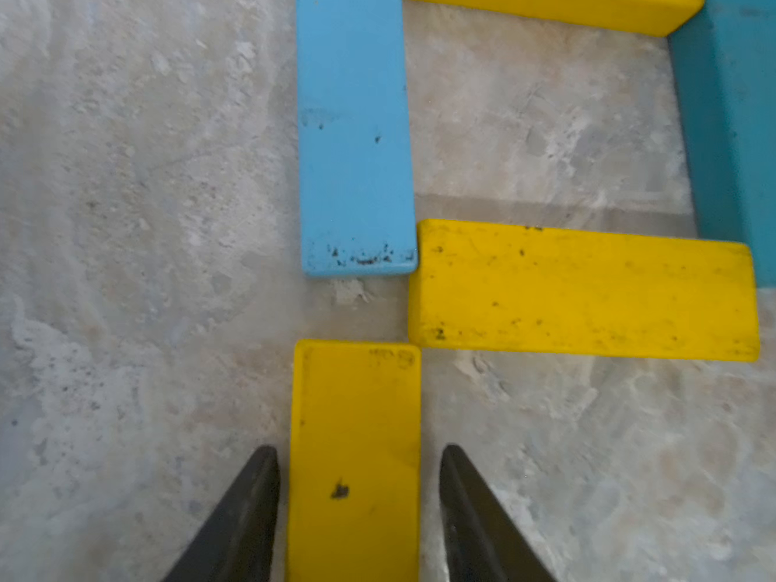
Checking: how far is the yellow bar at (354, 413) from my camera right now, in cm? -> 9.1 centimetres.
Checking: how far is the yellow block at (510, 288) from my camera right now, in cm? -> 9.8 centimetres.
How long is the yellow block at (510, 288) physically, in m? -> 0.092 metres.
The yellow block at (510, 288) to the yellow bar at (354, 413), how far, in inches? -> 1.9 inches.
